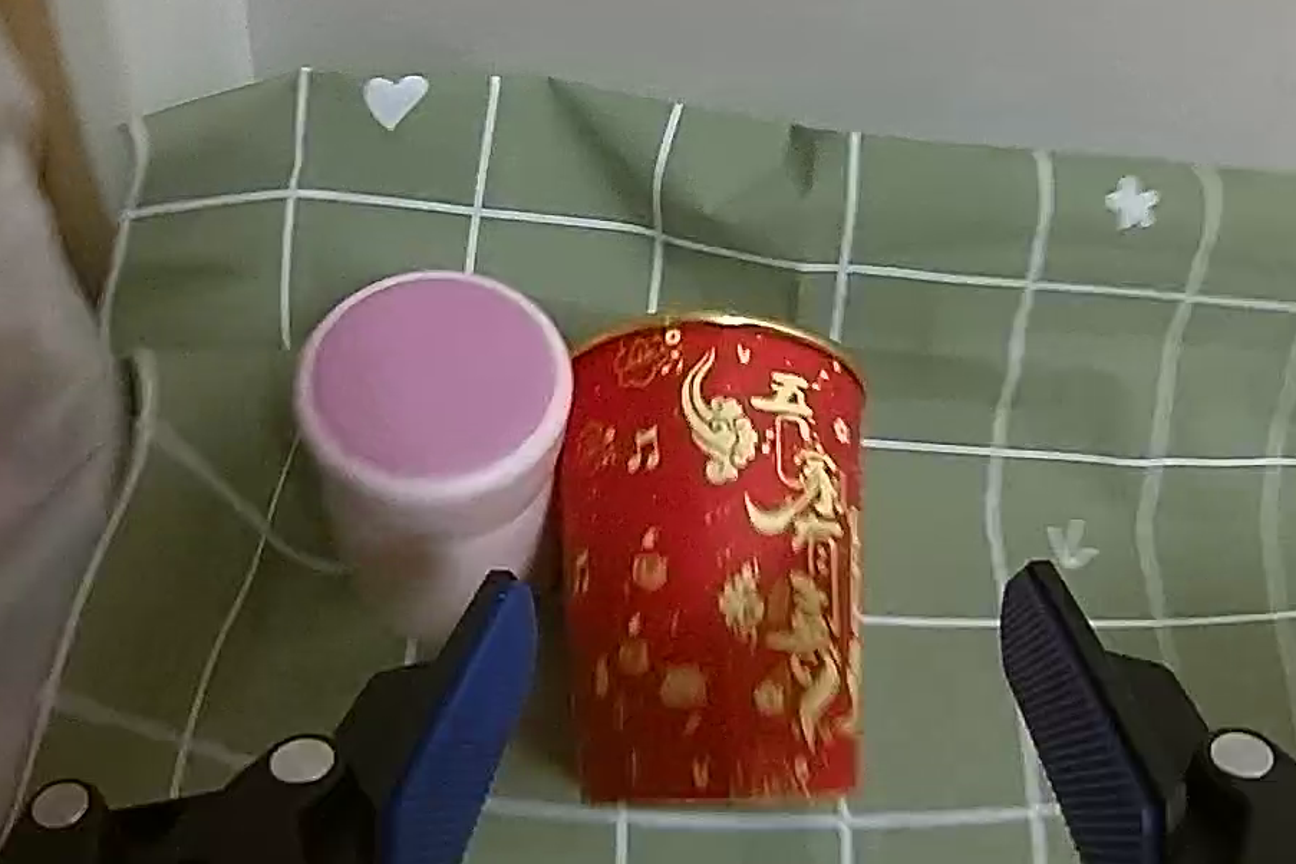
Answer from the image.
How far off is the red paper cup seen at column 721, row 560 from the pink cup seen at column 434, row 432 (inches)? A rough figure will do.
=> 2 in.
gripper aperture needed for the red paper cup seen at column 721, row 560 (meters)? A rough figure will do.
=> 0.06 m.
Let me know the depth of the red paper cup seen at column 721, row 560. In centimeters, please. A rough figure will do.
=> 14 cm.
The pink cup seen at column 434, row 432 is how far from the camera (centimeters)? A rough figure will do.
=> 14 cm.
